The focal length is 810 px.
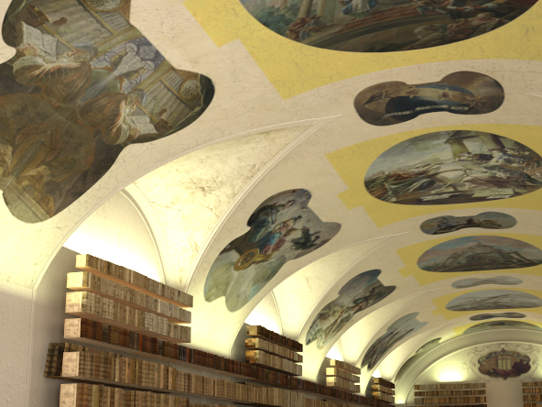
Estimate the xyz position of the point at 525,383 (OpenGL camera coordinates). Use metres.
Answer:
(11.77, -8.31, -36.58)

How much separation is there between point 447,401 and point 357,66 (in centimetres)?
2854

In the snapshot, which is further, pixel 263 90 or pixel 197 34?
pixel 263 90

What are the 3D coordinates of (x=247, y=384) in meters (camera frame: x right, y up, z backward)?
(-0.56, -4.34, -19.29)

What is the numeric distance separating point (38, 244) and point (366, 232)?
396 inches

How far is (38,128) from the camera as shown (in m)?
10.5

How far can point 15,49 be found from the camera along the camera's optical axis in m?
9.37

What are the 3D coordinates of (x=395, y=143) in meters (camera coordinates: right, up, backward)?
(2.34, 1.12, -15.23)

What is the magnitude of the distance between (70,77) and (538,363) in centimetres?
3241

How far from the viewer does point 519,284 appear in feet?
91.6

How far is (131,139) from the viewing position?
468 inches

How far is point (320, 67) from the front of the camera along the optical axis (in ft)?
39.8

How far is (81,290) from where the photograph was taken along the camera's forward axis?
40.7 feet

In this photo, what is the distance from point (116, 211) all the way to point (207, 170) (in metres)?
1.77

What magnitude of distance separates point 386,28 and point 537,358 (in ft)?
98.7

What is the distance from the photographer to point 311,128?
1398 cm

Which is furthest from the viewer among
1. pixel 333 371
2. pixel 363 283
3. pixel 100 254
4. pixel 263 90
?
pixel 333 371

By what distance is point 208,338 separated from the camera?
58.2 ft

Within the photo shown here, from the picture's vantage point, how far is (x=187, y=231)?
1578cm

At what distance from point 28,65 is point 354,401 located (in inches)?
859

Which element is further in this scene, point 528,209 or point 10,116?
point 528,209

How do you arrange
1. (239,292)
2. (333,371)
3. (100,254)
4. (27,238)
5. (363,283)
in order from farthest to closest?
(333,371)
(363,283)
(239,292)
(100,254)
(27,238)

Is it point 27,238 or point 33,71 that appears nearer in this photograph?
point 33,71
